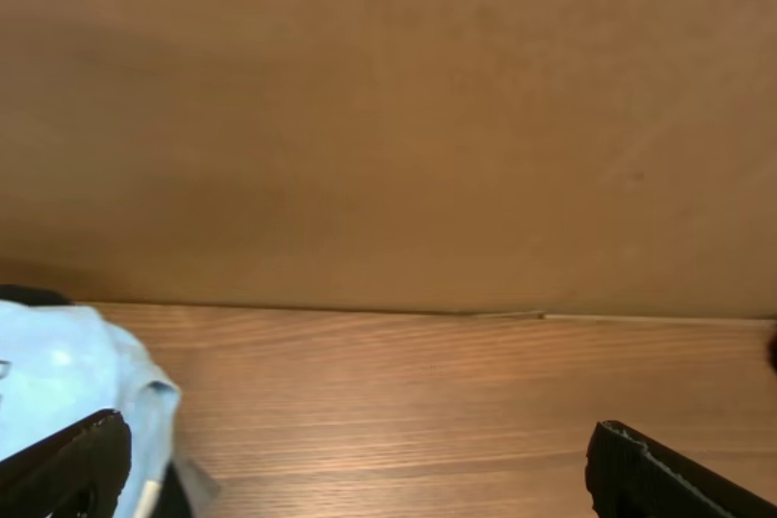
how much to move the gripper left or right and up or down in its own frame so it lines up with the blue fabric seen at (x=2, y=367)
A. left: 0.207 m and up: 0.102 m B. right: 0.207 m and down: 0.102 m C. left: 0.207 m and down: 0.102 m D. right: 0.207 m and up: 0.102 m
C.
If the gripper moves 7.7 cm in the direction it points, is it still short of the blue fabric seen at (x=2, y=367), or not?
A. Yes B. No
A.
